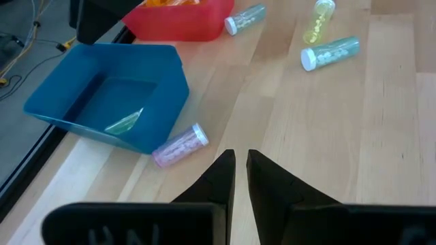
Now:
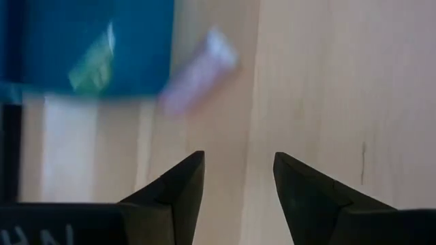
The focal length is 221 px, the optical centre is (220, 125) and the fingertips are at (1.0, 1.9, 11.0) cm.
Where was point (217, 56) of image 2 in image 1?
[197, 135]
